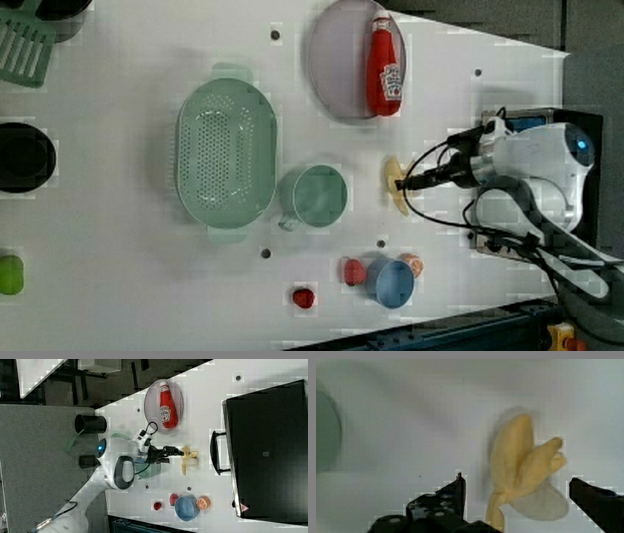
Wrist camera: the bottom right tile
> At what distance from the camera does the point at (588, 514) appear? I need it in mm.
The camera is 145 mm from the point at (588, 514).
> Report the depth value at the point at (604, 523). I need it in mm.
It's 128 mm away.
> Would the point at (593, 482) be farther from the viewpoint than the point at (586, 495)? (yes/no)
yes
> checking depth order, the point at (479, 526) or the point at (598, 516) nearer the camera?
The point at (479, 526) is nearer the lens.
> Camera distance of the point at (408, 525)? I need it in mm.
The depth is 94 mm.
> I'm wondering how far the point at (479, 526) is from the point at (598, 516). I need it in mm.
The distance is about 89 mm.
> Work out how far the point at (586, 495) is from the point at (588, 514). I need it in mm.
I get 12 mm.
